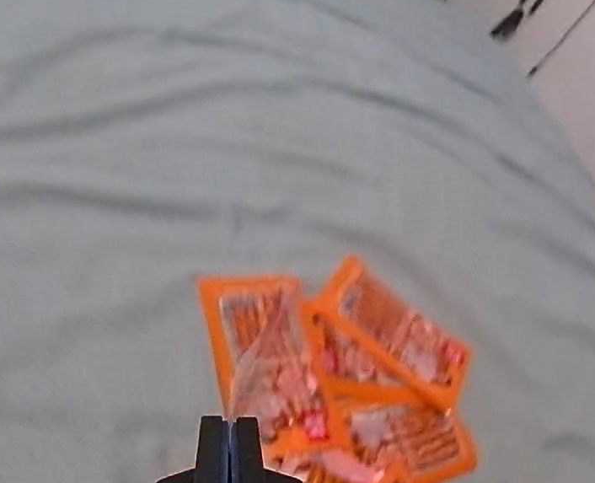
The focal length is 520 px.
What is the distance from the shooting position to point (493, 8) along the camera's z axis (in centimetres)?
159.8

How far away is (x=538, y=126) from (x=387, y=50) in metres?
0.269

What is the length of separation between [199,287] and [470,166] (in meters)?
0.350

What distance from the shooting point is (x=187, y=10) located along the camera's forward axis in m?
0.478

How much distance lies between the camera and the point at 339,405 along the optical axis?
0.931 feet

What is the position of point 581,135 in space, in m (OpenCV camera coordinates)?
(0.767, -0.300, 1.239)

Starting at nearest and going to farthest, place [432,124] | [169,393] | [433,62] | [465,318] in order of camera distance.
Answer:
[169,393] < [465,318] < [432,124] < [433,62]

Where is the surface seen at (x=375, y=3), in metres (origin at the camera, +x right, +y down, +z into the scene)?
(0.123, -0.354, 0.715)

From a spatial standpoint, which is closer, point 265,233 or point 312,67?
point 265,233

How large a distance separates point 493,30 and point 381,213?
147.3 cm

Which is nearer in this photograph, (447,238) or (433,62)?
(447,238)

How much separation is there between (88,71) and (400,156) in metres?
0.280

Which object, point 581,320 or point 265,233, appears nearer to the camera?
point 265,233

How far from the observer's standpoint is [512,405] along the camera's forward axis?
35.1 cm

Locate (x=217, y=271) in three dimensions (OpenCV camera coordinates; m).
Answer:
(-0.047, 0.017, 0.305)

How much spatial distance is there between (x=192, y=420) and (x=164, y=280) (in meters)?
0.082

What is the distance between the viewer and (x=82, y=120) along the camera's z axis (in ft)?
1.078

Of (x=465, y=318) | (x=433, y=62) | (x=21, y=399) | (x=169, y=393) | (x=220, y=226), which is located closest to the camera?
(x=21, y=399)

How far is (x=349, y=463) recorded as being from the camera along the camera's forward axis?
0.259 m

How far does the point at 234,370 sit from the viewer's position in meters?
0.268

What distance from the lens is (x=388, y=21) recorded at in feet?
2.273

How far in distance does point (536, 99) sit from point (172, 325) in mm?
763

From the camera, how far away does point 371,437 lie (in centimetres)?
28.0
